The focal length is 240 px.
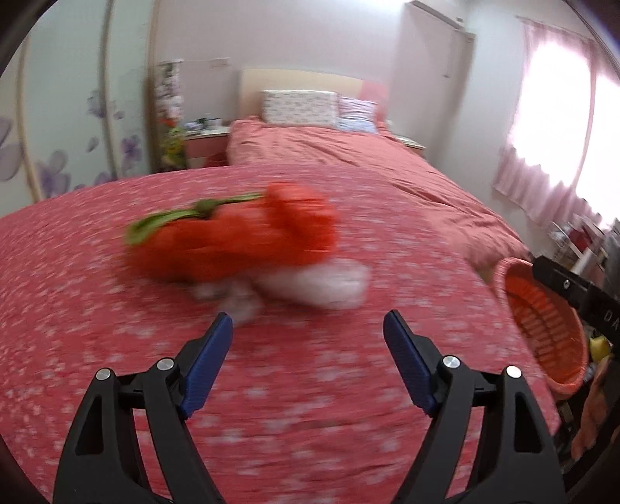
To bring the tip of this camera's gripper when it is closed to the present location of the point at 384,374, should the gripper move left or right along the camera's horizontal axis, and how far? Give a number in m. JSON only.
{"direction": "right", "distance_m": 0.060}

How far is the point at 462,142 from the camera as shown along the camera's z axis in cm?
235.2

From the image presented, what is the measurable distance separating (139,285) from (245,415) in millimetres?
164

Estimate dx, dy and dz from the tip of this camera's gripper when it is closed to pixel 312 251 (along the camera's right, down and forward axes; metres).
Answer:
(0.003, -0.037, 0.054)

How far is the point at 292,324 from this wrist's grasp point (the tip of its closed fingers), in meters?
0.069

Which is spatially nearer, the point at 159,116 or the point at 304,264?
the point at 304,264

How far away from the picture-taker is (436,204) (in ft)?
3.402

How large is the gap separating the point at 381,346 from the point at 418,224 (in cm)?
23.2

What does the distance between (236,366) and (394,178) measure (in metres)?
1.305

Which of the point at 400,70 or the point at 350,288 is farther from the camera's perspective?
the point at 400,70

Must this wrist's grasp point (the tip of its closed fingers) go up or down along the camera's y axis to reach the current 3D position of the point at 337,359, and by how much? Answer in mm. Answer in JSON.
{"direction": "down", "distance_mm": 48}

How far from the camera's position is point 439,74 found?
200.5cm

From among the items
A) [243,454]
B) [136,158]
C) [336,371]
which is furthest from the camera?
[136,158]

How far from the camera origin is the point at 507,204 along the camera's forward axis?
1904 mm

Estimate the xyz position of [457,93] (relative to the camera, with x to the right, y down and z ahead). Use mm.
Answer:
(1955, -2106, 2164)

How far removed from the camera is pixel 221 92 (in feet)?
5.832

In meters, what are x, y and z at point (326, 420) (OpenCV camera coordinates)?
(0.012, 0.114, 0.135)

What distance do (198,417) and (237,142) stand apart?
171.0cm

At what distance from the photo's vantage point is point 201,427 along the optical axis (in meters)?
0.117

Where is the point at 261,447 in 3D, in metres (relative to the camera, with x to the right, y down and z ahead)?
(-0.031, 0.125, 0.114)

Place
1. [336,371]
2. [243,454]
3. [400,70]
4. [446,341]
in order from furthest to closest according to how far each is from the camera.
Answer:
[400,70] → [446,341] → [336,371] → [243,454]

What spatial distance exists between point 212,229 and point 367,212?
242 millimetres

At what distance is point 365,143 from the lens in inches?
68.88

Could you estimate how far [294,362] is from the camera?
0.168m

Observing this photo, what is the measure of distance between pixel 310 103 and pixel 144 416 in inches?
89.82

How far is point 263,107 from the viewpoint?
179.2cm

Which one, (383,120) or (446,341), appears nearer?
(446,341)
